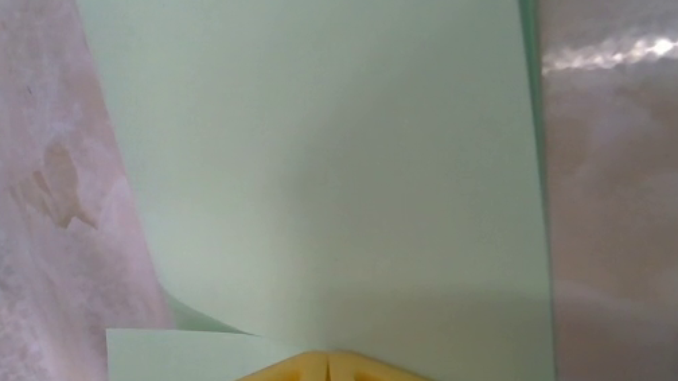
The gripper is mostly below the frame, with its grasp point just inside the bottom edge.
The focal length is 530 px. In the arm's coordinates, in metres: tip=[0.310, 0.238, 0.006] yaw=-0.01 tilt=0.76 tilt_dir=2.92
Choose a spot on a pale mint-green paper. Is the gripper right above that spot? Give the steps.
Pale mint-green paper: at (316, 90)
Where the gripper would land: (339, 372)
Offset right in the image ≈ -0.002 m
Offset up in the image ≈ 0.050 m
Image right, in the arm's axes = (cos(yaw), sin(yaw)) = (cos(-0.01), sin(-0.01)) = (1.000, -0.010)
Image up, in the arm's axes = (-sin(yaw), cos(yaw)) = (0.010, 1.000)
Move = offset right * image right + offset up * image up = -0.002 * (1.000, -0.010) + 0.050 * (0.010, 1.000) = (-0.002, 0.050) m
Goal = tip + move = (0.310, 0.238) + (-0.002, 0.050) = (0.308, 0.288) m
Length of the move = sqrt((-0.002)^2 + 0.050^2) = 0.050 m
Lined up (within 0.02 m)? 0.050 >= 0.02, so no
